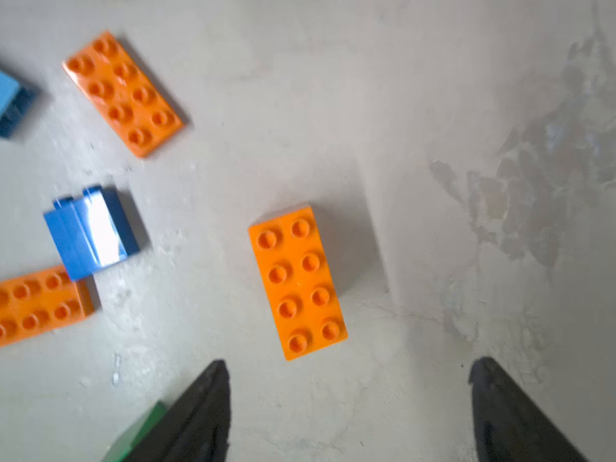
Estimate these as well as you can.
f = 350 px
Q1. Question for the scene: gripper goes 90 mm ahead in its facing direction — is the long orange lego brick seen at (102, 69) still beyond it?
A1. Yes.

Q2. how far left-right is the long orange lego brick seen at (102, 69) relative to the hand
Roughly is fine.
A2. Left by 145 mm.

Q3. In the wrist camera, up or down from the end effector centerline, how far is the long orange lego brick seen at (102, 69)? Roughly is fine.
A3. Up by 53 mm.

